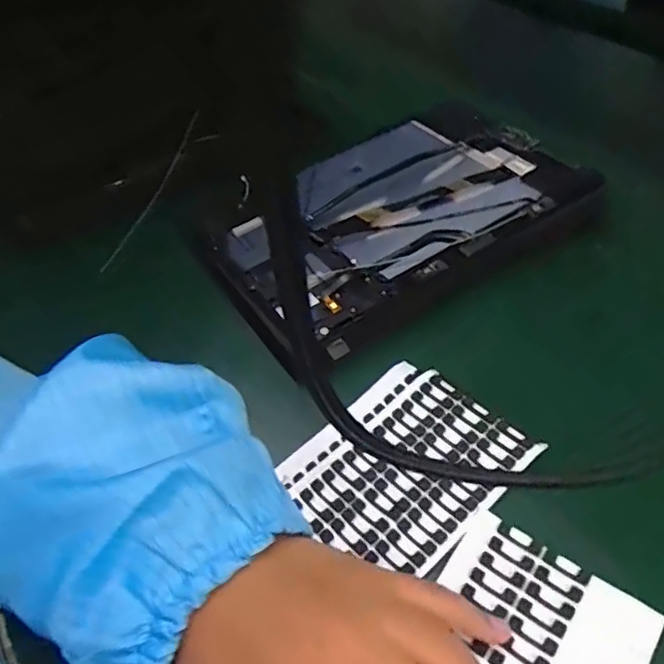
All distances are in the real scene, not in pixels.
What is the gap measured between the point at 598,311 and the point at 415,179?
15.3cm

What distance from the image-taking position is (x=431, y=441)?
0.966ft

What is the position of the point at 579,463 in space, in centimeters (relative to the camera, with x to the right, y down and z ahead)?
(18.1, 9.6, 43.5)

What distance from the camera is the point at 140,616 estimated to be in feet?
0.681

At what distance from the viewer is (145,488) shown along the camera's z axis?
0.696 ft

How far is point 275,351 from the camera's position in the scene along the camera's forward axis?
33.9 centimetres

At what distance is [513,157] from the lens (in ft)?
1.384

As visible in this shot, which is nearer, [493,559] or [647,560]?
[493,559]

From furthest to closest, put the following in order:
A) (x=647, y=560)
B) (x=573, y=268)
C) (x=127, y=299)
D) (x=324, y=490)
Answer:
1. (x=127, y=299)
2. (x=647, y=560)
3. (x=573, y=268)
4. (x=324, y=490)

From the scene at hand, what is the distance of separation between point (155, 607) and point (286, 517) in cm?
5.6

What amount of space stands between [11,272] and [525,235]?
46.4 centimetres

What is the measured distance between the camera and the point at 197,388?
256 mm

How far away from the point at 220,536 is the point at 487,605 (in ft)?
0.375

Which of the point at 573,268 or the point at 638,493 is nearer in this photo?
the point at 573,268

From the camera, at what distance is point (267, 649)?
0.631 ft

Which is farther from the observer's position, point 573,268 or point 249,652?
point 573,268

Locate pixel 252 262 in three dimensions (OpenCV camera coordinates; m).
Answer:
(-0.048, -0.042, 0.364)

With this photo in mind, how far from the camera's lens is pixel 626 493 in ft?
1.386

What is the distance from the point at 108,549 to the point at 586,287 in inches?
12.61

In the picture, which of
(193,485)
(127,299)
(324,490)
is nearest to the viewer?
(193,485)

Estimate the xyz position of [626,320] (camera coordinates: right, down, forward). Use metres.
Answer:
(0.197, -0.007, 0.397)

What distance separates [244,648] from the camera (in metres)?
0.195
